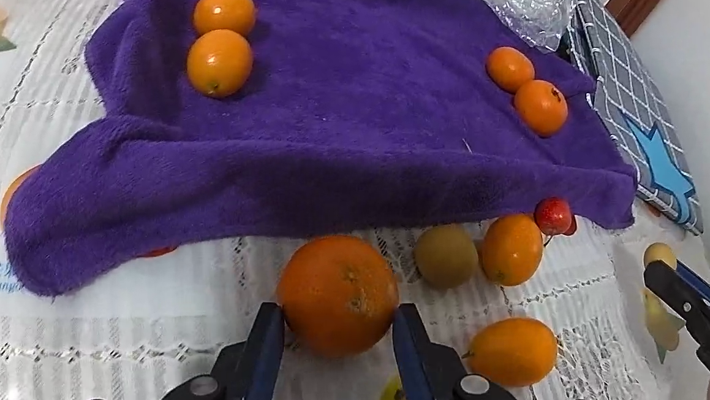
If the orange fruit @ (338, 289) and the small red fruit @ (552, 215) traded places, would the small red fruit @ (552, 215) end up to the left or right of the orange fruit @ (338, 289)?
left
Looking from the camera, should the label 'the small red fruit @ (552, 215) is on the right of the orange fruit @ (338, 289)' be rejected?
no
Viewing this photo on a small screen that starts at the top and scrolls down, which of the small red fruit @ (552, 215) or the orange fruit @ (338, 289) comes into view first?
the small red fruit
